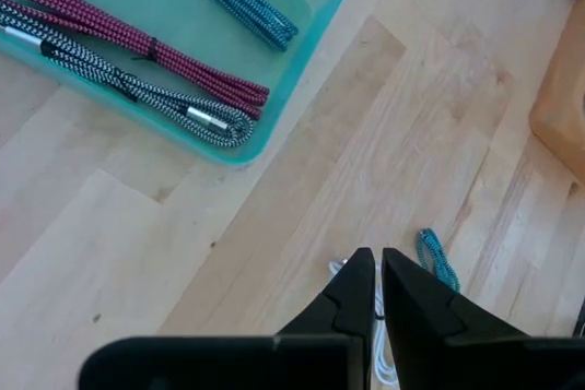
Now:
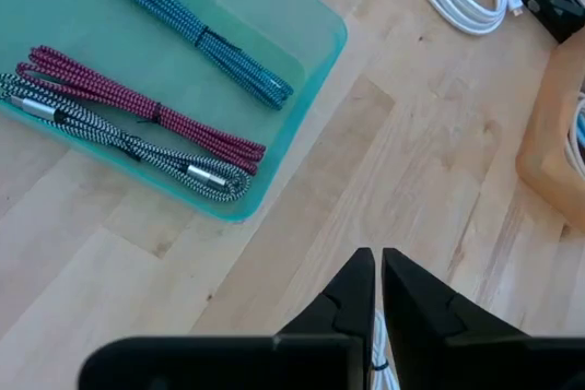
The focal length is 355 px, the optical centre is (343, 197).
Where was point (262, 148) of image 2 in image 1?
[266, 91]
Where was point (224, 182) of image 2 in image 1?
[226, 127]
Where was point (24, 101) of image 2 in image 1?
[7, 29]
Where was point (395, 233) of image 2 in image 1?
[401, 185]
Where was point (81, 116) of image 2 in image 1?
[70, 49]
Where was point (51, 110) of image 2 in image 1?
[38, 41]
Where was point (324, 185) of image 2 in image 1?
[330, 133]
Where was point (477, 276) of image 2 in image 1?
[482, 232]
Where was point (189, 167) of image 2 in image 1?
[189, 109]
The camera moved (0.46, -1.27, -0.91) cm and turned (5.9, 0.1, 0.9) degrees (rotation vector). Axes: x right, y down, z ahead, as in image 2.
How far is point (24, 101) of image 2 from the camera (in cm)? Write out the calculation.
Same point in image 1: (7, 29)
Lens distortion: small
With the camera's turn undone = (7, 29) rotated by (-5.9, -0.1, -0.9) degrees = (17, 77)
Shift in y = 77 − 101 = -24 px
Pixels from centre = 77 − 197 = -120 px
Depth = (focal length × move down − pixels from centre × move ahead) ÷ shift = (355 × (-1.27) − (-120) × (-0.91)) ÷ (-24) = (-450.85 − 109.2) ÷ (-24) = -560.05 ÷ (-24) = 23.3 cm
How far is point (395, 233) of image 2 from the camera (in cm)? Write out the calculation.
Same point in image 1: (401, 185)
Lens distortion: small
With the camera's turn undone = (401, 185) rotated by (-5.9, -0.1, -0.9) degrees = (401, 221)
Shift in y = 221 − 233 = -12 px
Pixels from centre = 221 − 197 = 24 px
Depth = (focal length × move down − pixels from centre × move ahead) ÷ shift = (355 × (-1.27) − 24 × (-0.91)) ÷ (-12) = (-450.85 − (-21.84)) ÷ (-12) = -429.01 ÷ (-12) = 35.8 cm
